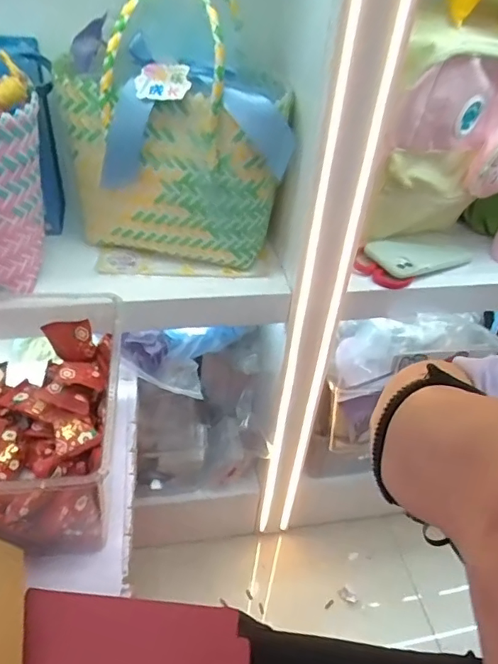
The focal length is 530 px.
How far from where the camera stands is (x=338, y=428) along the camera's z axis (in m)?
0.833

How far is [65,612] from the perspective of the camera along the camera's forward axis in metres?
0.426

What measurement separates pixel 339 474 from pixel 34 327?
629mm

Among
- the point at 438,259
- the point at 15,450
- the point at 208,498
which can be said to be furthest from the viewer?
the point at 208,498

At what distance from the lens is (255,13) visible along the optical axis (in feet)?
2.088

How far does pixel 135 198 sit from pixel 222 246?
0.119m

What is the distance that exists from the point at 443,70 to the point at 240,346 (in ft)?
1.625

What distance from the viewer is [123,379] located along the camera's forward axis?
0.712 metres

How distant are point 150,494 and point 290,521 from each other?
31.1 centimetres

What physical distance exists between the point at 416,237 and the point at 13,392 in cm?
57.7

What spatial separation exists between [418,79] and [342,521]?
2.701 ft

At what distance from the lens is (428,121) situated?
646mm

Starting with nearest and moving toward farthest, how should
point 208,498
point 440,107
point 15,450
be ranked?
point 15,450 → point 440,107 → point 208,498

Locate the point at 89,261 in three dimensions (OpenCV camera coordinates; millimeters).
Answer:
(-211, -91, 712)

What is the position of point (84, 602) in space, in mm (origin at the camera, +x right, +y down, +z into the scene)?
(-140, 231, 435)

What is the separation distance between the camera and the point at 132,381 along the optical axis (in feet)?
2.342

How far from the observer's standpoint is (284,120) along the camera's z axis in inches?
23.08

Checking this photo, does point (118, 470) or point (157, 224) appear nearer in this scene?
point (118, 470)

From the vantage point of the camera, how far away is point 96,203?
68.4 cm

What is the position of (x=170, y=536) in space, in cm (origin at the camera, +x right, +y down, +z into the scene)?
(-15.9, 41.3, 104.4)

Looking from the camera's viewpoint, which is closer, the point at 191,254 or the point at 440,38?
the point at 440,38

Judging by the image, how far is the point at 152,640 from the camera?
419 millimetres

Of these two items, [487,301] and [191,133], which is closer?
[191,133]
